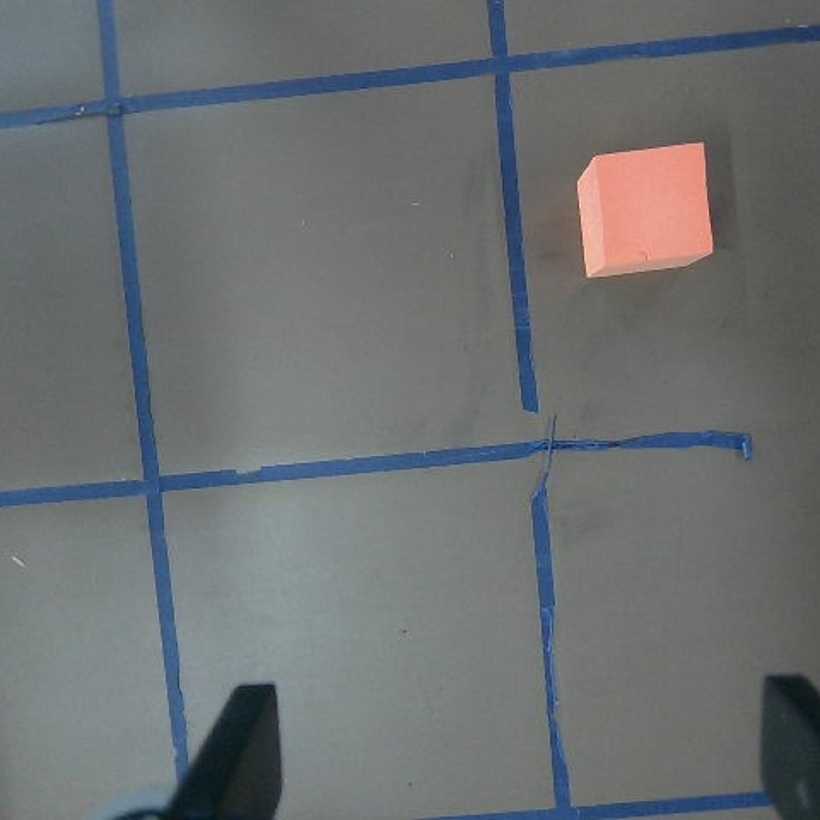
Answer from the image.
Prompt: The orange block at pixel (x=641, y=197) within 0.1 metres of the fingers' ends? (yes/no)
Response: no

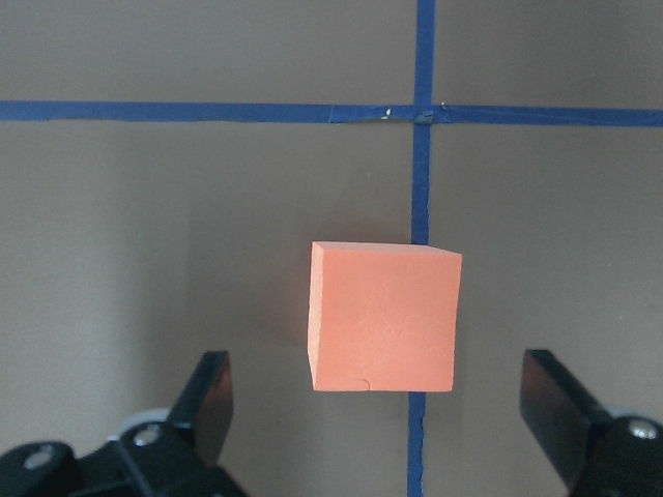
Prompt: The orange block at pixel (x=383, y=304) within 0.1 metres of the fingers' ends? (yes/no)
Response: yes

